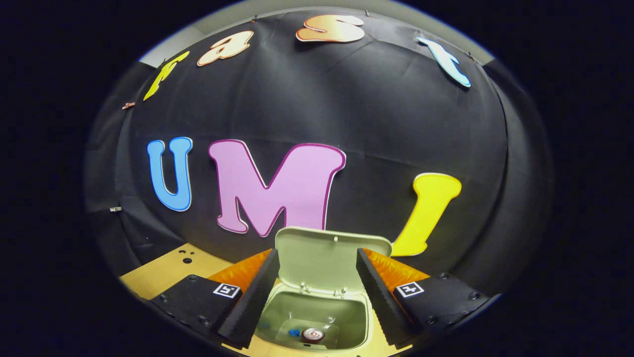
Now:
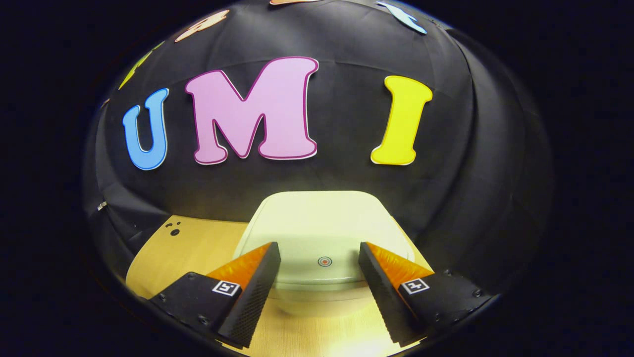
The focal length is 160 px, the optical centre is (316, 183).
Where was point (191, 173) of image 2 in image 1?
[212, 229]
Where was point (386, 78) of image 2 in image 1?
[416, 178]
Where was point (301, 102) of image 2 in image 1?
[323, 202]
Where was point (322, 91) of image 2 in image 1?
[345, 192]
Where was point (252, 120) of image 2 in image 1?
[273, 209]
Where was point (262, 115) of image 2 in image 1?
[283, 208]
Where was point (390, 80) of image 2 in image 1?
[420, 181]
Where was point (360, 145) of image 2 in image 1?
hidden
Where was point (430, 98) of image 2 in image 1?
[457, 193]
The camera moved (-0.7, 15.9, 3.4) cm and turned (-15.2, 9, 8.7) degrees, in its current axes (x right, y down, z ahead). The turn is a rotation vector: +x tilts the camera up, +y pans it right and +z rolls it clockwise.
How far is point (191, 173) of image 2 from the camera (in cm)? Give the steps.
Match in image 1: (212, 229)
Lens distortion: too large to triangulate
Depth by eye: about 38.8 cm
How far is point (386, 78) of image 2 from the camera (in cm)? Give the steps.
Match in image 1: (416, 178)
Lens distortion: too large to triangulate
Depth by eye: about 28.0 cm
